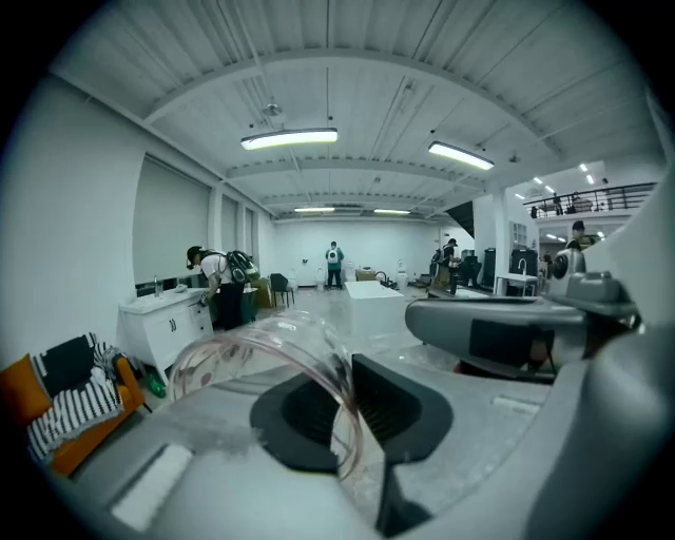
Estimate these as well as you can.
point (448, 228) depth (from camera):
468 centimeters
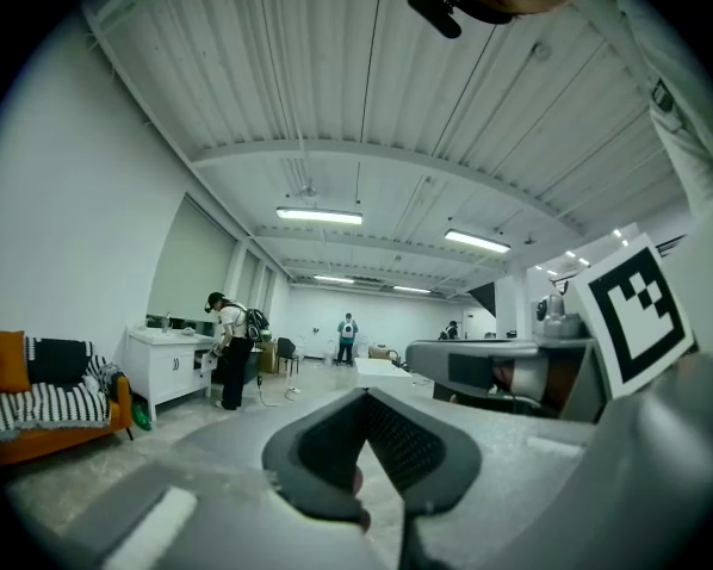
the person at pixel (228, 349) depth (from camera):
168 centimeters
